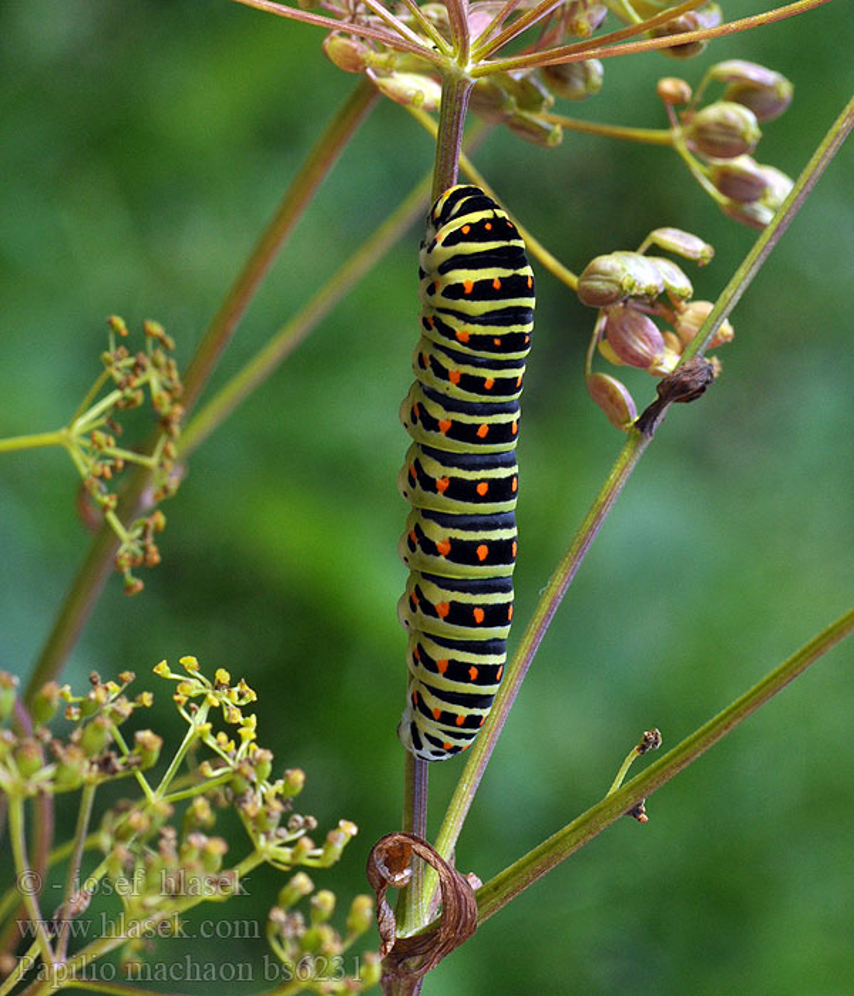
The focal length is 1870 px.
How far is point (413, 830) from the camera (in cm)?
13.6
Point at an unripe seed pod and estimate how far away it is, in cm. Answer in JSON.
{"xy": [618, 279], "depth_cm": 14.1}
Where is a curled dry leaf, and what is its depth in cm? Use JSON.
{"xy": [451, 908], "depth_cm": 13.0}
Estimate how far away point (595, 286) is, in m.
0.142
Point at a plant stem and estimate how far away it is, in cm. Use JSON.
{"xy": [195, 384], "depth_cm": 16.8}
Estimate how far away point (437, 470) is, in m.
0.146
